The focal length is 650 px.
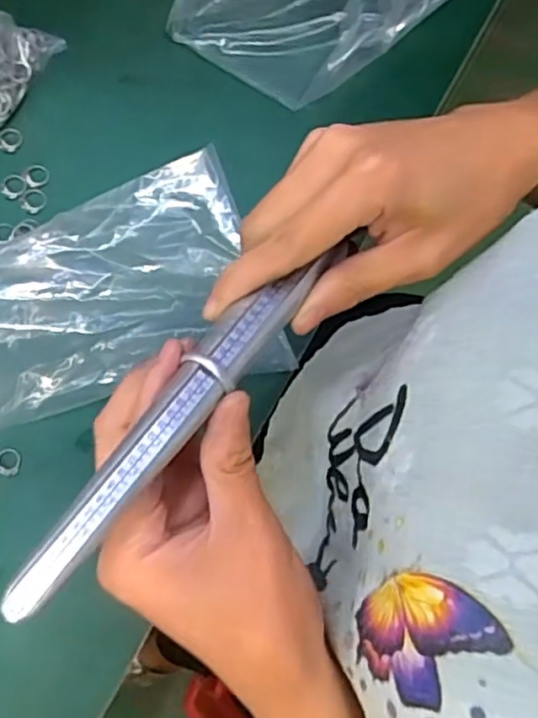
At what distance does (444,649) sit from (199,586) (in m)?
0.073

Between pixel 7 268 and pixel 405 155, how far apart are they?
1.443ft

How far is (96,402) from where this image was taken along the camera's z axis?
1.911 ft

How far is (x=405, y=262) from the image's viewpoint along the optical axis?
25.4cm

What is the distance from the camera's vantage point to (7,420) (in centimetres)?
57.0

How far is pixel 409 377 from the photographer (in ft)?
0.846

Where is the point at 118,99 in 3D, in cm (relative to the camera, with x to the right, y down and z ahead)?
(-17.0, -29.2, 67.6)

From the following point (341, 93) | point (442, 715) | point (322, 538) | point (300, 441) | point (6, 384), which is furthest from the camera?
point (341, 93)

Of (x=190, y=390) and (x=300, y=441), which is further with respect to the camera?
(x=300, y=441)

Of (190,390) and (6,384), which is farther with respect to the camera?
(6,384)

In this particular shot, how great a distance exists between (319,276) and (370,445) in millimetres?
70

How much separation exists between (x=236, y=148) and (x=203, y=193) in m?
0.095

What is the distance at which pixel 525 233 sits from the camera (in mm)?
248

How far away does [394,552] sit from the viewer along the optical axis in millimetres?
233

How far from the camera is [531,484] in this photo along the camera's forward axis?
21.2 centimetres

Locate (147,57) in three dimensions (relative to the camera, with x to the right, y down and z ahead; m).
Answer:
(-0.140, -0.344, 0.690)

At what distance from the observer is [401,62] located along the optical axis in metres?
0.716

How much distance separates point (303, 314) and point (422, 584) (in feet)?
0.322

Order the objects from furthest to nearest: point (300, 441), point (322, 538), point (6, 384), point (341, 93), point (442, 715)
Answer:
point (341, 93) > point (6, 384) > point (300, 441) > point (322, 538) > point (442, 715)

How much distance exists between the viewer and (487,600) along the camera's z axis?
206 millimetres

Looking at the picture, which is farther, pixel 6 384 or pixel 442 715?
pixel 6 384

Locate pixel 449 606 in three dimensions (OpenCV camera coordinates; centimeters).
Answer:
(4.8, 6.9, 21.1)

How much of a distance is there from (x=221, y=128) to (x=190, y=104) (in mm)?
50
